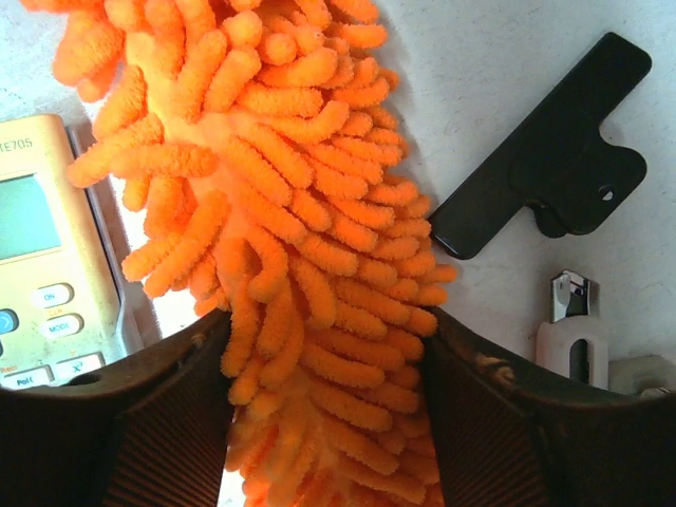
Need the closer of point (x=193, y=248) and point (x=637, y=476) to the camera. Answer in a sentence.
The closer one is point (x=637, y=476).
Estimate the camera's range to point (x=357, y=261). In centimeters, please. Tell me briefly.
11.4 centimetres, roughly.
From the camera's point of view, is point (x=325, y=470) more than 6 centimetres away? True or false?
true
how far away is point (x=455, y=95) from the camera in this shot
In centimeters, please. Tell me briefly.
Depth: 15.2 centimetres.
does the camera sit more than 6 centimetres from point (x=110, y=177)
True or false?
true
